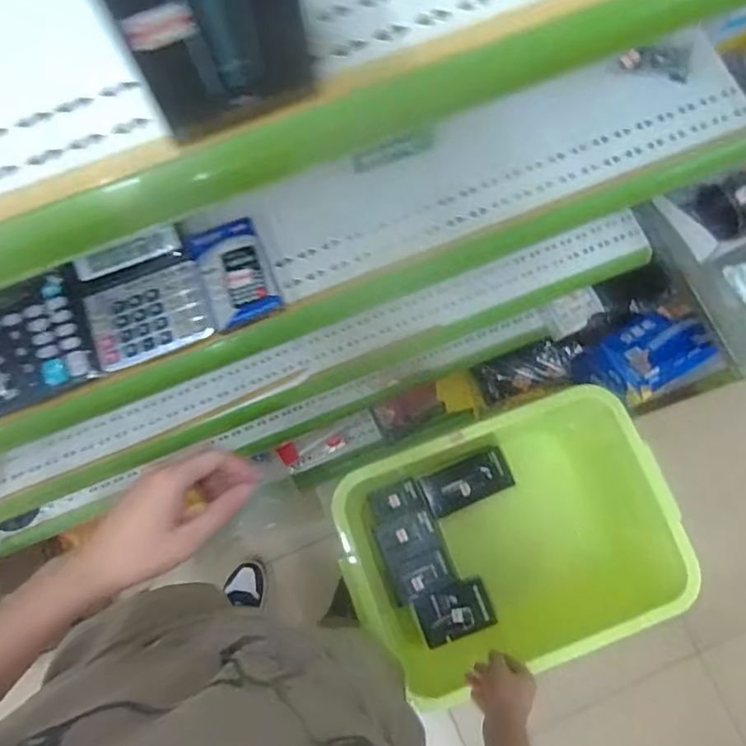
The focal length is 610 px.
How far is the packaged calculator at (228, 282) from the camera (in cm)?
59.6
